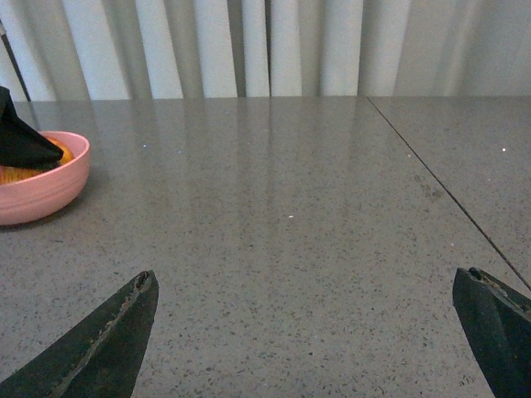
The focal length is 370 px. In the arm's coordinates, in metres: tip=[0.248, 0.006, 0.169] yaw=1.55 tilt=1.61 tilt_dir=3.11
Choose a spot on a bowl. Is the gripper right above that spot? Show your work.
Bowl: pixel (26, 193)
Spot straight below the gripper: below the image
Offset right in the image ≈ -0.206 m
Offset up in the image ≈ 0.188 m
Image right, in the arm's axes = (cos(yaw), sin(yaw)) = (cos(1.55), sin(1.55)) = (0.021, 1.000)
Image up, in the arm's axes = (-sin(yaw), cos(yaw)) = (-1.000, 0.021)
Move = offset right × image right + offset up × image up = -0.206 × (0.021, 1.000) + 0.188 × (-1.000, 0.021) = (-0.192, -0.202) m
New position = tip + move = (0.248, 0.006) + (-0.192, -0.202) = (0.056, -0.196) m
Length of the move = √((-0.192)² + (-0.202)²) = 0.279 m
Lined up (within 0.02 m)? 0.279 ≥ 0.02, so no
